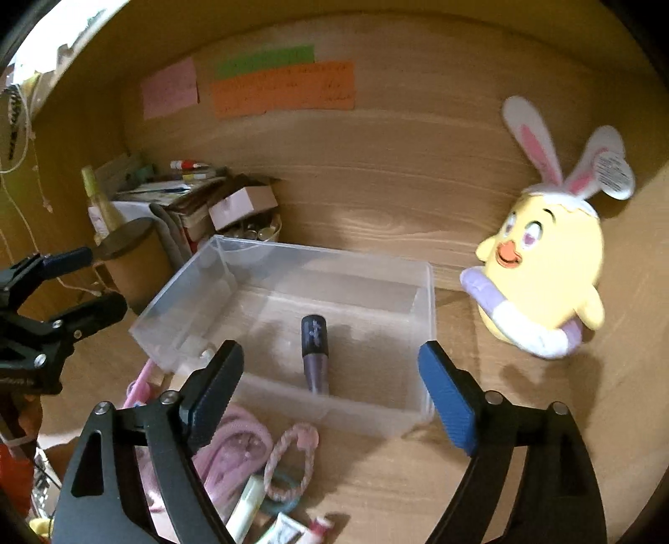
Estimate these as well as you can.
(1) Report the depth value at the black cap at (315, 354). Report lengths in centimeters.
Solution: It's about 23.0 cm away.
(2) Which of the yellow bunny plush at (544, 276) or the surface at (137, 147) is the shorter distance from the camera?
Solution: The nearer one is the yellow bunny plush at (544, 276).
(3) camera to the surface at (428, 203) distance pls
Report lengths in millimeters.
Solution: Looks like 313 mm.
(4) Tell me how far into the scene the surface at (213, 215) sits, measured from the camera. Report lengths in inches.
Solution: I'd estimate 12.9 in.
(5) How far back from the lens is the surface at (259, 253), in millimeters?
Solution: Estimated at 297 mm.
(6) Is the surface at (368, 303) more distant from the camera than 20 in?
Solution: No
